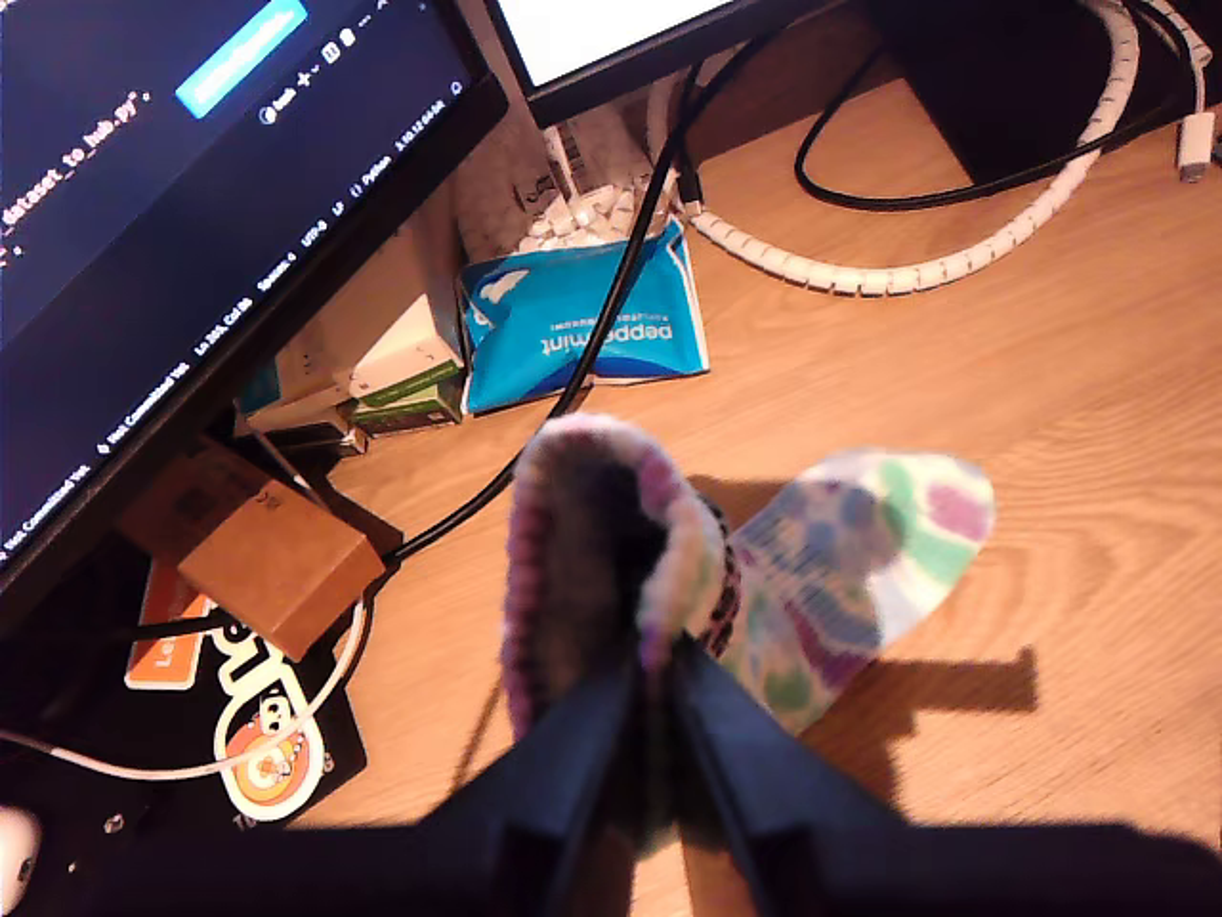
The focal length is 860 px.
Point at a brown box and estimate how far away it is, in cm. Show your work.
Position in the image: (277, 554)
Edge pixels: (213, 598), (292, 488)
Apparent size = sqrt((292 - 213)^2 + (598 - 488)^2) = 135 px
Physical size: about 5.4 cm
Depth = focal length * physical size / apparent size = 860 * 5.4 / 135 = 34.4 cm
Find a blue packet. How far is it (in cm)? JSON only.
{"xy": [573, 318], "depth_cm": 39.2}
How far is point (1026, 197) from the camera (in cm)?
39.6
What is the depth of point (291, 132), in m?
0.273
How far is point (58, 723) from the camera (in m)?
0.377
